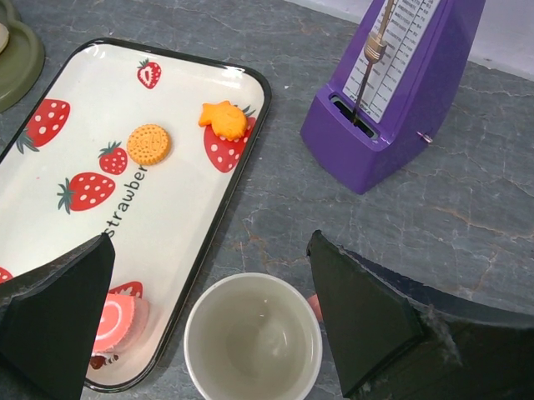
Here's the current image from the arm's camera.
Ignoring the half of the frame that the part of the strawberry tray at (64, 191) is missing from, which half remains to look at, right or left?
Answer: left
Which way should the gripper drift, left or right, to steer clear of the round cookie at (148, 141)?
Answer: right
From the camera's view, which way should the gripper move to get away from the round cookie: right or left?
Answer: right
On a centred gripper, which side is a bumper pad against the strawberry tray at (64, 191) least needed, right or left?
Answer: right
